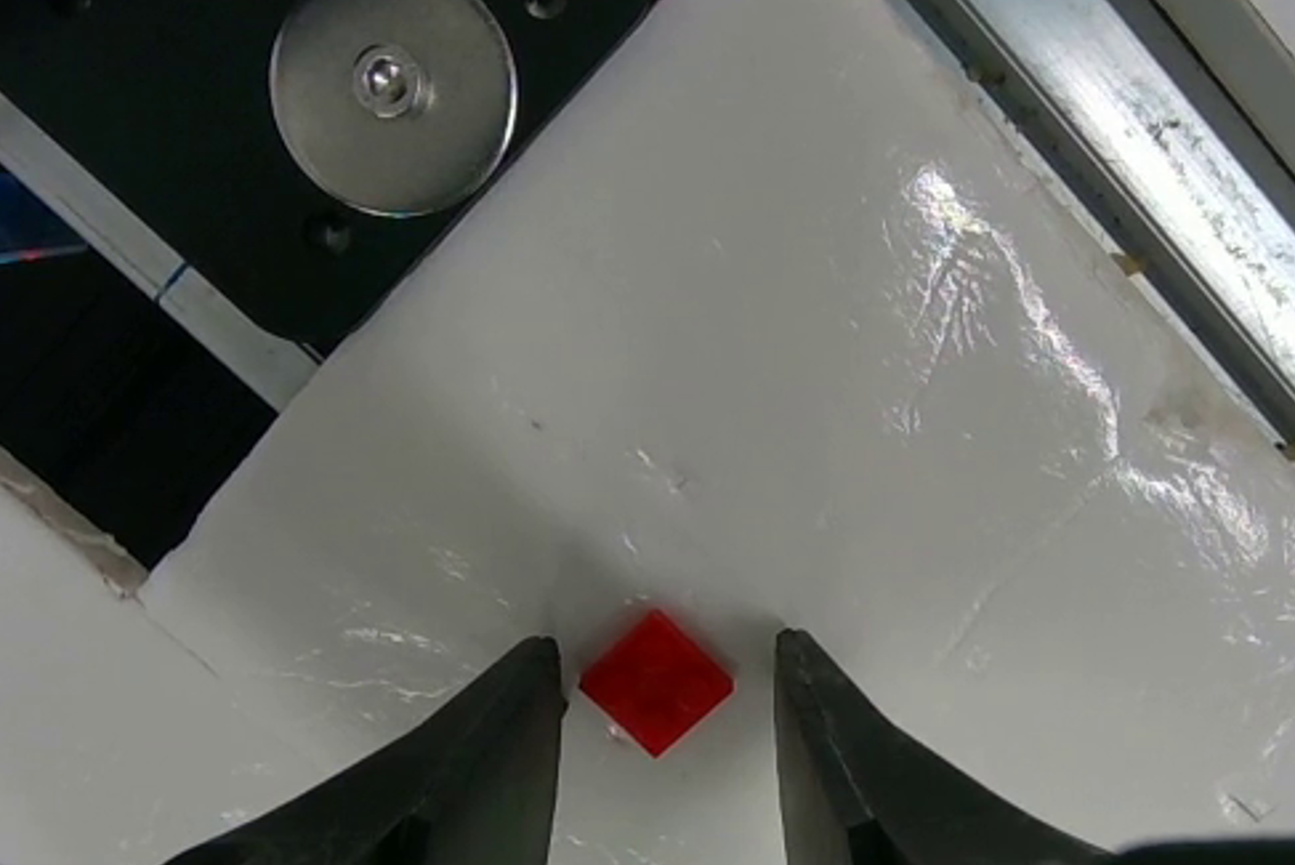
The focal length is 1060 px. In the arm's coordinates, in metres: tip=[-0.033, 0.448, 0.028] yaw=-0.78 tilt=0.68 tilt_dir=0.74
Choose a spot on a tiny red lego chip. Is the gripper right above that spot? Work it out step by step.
Tiny red lego chip: at (655, 680)
Spot straight below the gripper: (667, 653)
Gap right in the image ~ -0.001 m
Gap up in the image ~ -0.004 m
Image right, in the arm's axes = (cos(yaw), sin(yaw)) = (cos(-0.78), sin(-0.78)) = (0.711, -0.703)
Image up, in the arm's axes = (-sin(yaw), cos(yaw)) = (0.703, 0.711)
Move = gap right * image right + gap up * image up = -0.001 * (0.711, -0.703) + (-0.004) * (0.703, 0.711) = (-0.004, -0.002) m
Target = tip + move = (-0.033, 0.448) + (-0.004, -0.002) = (-0.037, 0.446) m
Length of the move = sqrt((-0.004)**2 + (-0.002)**2) = 0.004 m
Lined up (within 0.02 m)? 0.004 < 0.02, so yes
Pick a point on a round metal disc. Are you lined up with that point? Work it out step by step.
Round metal disc: at (389, 73)
Spot straight below the gripper: (667, 653)
Gap right in the image ~ -0.032 m
Gap up in the image ~ 0.077 m
Image right, in the arm's axes = (cos(yaw), sin(yaw)) = (cos(-0.78), sin(-0.78)) = (0.711, -0.703)
Image up, in the arm's axes = (-sin(yaw), cos(yaw)) = (0.703, 0.711)
Move = gap right * image right + gap up * image up = -0.032 * (0.711, -0.703) + 0.077 * (0.703, 0.711) = (0.031, 0.077) m
Target = tip + move = (-0.033, 0.448) + (0.031, 0.077) = (-0.002, 0.525) m
Length of the move = sqrt(0.031**2 + 0.077**2) = 0.083 m
Lined up (within 0.02 m)? 0.083 >= 0.02, so no
